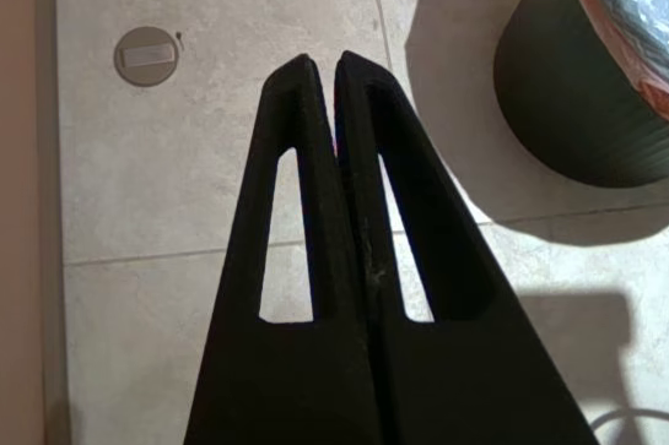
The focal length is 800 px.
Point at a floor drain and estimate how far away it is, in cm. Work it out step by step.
Position in the image: (149, 49)
Opposite edges: (114, 57), (177, 57)
Apparent span = 177 − 114 = 63 px
True span ≈ 5.7 cm
Depth = focal length × true span ÷ apparent span = 800 × 5.7 ÷ 63 = 72.4 cm
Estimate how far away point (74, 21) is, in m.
0.738
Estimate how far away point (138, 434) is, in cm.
61.5
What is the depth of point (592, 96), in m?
0.552
